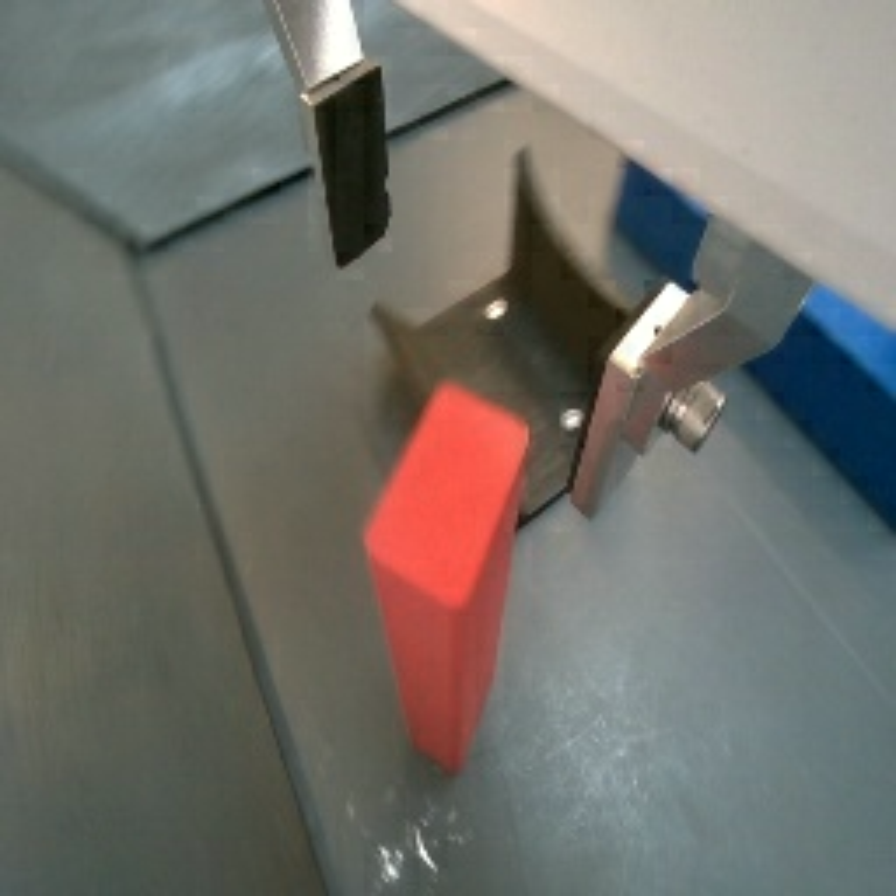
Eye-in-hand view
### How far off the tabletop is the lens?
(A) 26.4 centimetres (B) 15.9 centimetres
(A)

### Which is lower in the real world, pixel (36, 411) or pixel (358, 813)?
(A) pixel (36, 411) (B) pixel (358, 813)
(B)

